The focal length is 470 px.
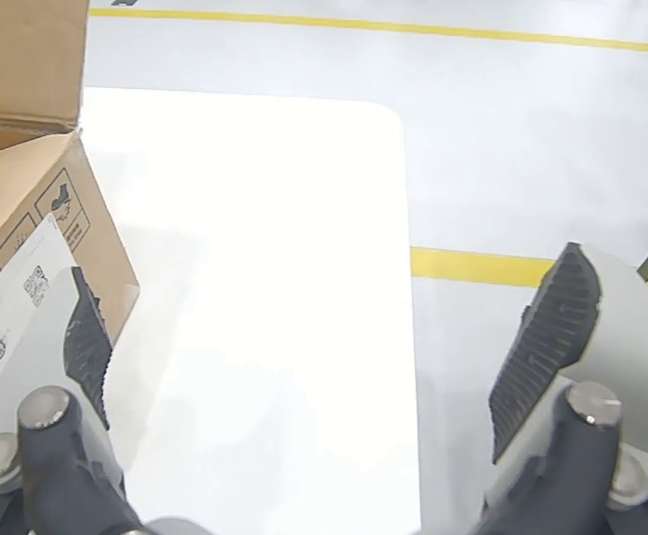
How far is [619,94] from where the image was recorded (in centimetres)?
176.9

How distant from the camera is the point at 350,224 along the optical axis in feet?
1.458

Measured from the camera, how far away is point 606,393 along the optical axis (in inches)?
3.21

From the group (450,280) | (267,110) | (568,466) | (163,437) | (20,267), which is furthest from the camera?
(450,280)

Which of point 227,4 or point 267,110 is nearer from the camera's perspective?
point 267,110

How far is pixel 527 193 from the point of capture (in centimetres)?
141.0

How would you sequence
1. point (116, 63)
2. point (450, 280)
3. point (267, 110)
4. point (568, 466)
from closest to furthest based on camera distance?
point (568, 466) < point (267, 110) < point (450, 280) < point (116, 63)

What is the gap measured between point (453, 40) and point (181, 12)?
1266 millimetres

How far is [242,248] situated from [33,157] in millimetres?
195

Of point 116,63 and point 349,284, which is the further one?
point 116,63

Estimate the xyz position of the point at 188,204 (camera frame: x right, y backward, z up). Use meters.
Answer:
(-0.139, -0.462, 0.062)

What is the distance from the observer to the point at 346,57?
1903 millimetres

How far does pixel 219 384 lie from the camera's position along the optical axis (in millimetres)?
344

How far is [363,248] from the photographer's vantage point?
42.6cm

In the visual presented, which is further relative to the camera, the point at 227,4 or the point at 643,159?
the point at 227,4

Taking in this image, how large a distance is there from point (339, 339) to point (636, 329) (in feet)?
0.952

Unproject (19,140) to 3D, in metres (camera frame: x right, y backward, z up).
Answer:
(-0.182, -0.269, 0.075)

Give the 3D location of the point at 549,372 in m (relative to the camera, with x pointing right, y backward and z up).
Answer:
(0.043, -0.092, -0.021)

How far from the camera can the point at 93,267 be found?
30.5cm

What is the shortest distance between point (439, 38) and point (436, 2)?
392 millimetres

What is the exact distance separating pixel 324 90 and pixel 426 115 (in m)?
0.393

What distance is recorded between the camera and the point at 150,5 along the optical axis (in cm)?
220.3

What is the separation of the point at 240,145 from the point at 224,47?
5.465 ft
